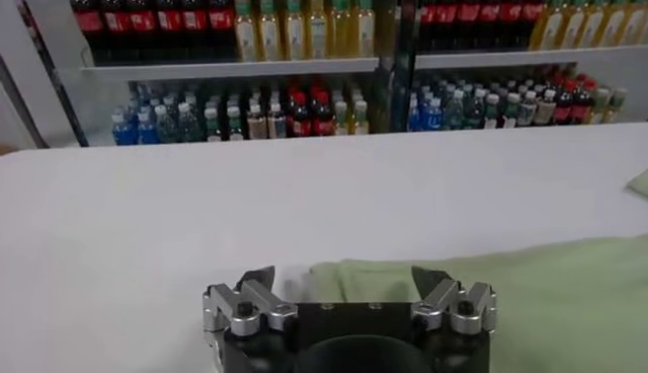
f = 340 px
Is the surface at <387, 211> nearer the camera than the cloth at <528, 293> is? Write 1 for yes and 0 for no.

0

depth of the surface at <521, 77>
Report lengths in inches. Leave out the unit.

52.5

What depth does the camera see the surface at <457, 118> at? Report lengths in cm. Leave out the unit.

118.8

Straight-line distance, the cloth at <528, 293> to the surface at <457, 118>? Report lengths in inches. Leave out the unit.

42.1

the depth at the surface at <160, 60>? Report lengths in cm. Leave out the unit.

100.1

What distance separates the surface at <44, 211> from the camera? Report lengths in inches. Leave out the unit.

11.6

